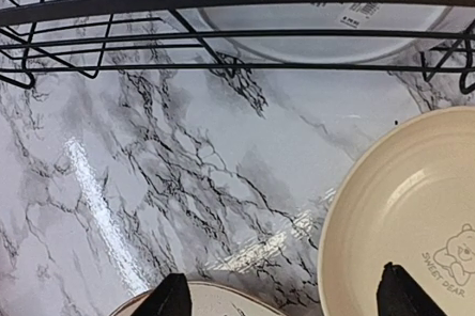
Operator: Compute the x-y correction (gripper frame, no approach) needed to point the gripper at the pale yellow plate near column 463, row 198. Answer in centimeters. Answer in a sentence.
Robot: Go 12.8 centimeters to the right and 7.3 centimeters down.
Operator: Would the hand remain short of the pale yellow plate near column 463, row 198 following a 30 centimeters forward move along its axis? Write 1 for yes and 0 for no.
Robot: 0
